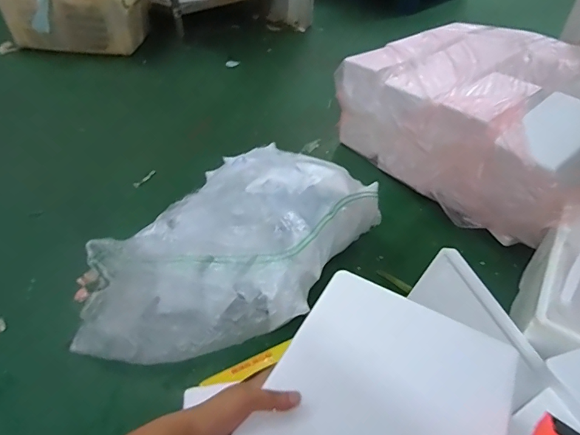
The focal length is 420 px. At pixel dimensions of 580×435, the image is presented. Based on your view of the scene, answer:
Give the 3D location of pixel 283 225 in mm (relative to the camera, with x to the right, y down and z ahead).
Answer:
(-16, 19, 1078)

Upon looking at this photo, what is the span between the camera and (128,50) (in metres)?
2.311

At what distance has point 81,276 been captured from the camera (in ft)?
3.939

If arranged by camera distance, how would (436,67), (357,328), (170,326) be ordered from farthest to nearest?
(436,67) → (170,326) → (357,328)

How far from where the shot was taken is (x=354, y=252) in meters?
1.343

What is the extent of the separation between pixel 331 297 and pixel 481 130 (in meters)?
0.869

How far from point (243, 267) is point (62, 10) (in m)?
1.837

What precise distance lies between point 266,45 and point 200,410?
2498mm

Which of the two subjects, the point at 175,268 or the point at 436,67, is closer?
the point at 175,268

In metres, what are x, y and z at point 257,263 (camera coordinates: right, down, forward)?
(-0.080, 0.117, 1.068)

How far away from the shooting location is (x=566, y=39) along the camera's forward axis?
5.582ft

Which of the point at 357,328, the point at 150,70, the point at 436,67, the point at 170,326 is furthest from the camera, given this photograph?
the point at 150,70

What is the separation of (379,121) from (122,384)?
1.144 m

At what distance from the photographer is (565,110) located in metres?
1.105

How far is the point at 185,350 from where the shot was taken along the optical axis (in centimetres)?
98.7

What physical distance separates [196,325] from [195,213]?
30.4cm

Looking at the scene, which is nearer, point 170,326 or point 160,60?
point 170,326

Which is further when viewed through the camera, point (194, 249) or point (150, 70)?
point (150, 70)

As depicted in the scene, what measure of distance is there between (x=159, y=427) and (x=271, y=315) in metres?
0.636

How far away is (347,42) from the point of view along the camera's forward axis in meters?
2.618

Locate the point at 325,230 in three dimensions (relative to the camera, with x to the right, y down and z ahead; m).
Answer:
(0.093, 0.034, 1.084)

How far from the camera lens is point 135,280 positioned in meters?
1.059

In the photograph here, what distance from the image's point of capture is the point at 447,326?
550mm
